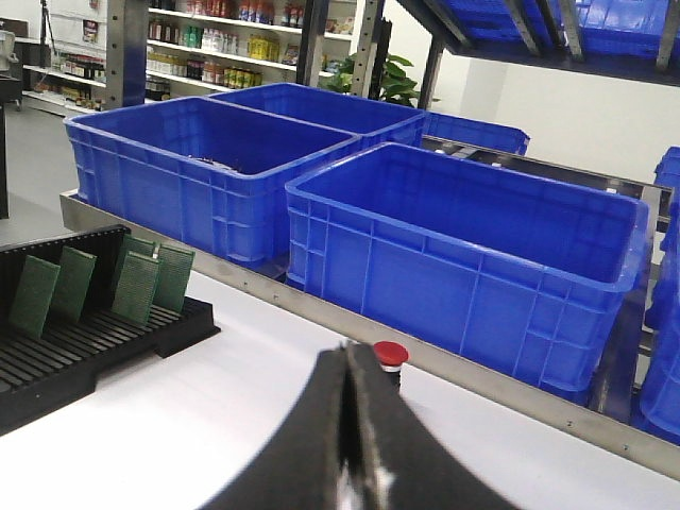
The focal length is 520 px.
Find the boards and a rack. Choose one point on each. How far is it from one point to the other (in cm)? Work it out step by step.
Boards: at (139, 285), depth ≈ 60.4 cm
Rack: at (65, 367), depth ≈ 50.1 cm
Gap in the image plane ≈ 7.6 cm
Depth gap = 60.4 - 50.1 = 10.3 cm
Straight-line distance = √(gap in the image plane² + depth gap²) = √(7.6² + 10.3²) = 12.8 cm
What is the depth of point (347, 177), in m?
0.841
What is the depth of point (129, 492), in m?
0.421
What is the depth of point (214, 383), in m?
0.572
